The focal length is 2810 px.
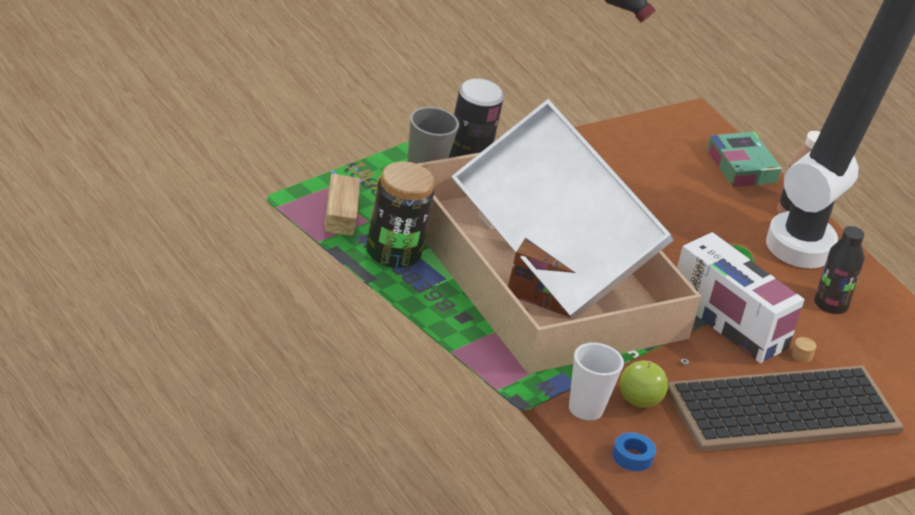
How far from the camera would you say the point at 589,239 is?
12.576 feet

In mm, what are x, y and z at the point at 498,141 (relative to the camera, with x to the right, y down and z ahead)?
(57, -161, 3920)

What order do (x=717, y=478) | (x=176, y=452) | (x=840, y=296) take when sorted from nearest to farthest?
1. (x=717, y=478)
2. (x=840, y=296)
3. (x=176, y=452)

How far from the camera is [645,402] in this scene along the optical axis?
3712 millimetres

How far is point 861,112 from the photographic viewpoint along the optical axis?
3.904 m

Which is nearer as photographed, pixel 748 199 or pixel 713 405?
pixel 713 405

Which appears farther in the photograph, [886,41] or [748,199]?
[748,199]

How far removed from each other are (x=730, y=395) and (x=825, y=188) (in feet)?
1.252

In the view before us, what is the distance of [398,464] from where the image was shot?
4659mm

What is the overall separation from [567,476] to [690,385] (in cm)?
97.0

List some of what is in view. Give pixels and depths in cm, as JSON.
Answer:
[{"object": "tray", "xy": [562, 207], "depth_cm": 386.6}, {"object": "box", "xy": [743, 159], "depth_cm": 420.8}]

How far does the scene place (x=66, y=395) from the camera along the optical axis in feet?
15.271

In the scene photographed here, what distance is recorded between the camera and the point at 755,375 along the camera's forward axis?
3.816 meters

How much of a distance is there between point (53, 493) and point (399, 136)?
4.115 feet

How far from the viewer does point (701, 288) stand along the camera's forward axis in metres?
3.894

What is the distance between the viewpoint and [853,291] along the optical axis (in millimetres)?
3976

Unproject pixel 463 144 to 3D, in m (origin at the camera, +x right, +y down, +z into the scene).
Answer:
(0.009, -0.163, 4.078)

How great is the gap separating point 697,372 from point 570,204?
0.289 m
